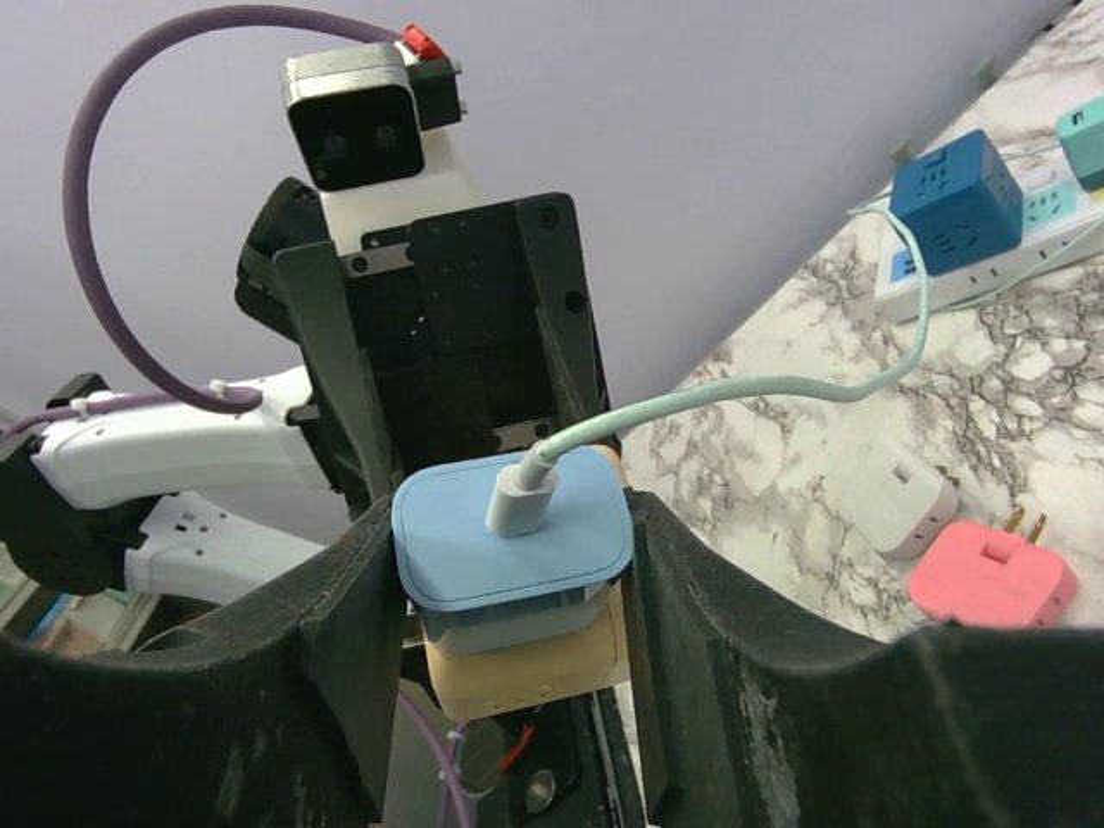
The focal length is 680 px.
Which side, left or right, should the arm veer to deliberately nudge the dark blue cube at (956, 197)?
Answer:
Right
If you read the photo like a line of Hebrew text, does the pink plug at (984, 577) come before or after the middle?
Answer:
Before
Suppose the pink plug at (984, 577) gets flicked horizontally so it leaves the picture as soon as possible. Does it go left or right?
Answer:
Right
